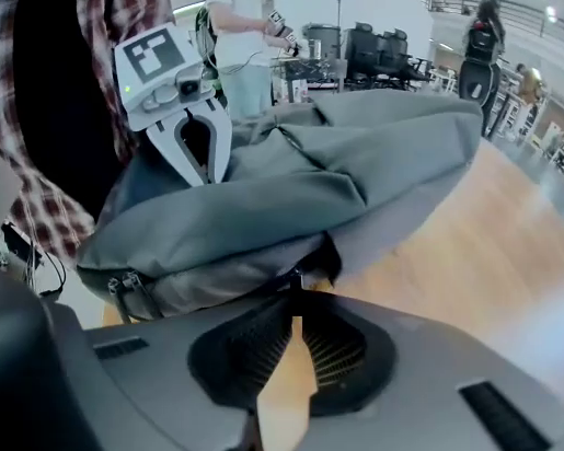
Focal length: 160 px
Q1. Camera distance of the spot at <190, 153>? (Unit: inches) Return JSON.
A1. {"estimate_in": 6.5}

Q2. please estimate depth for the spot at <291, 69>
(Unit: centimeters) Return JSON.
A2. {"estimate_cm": 90.4}

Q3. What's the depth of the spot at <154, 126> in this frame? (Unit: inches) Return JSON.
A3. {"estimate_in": 5.4}

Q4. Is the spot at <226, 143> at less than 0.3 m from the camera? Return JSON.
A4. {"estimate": true}

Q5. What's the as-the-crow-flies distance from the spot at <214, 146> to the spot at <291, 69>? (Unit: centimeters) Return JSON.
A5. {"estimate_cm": 127.4}

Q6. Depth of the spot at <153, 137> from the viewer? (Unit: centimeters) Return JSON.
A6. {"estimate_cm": 13.9}

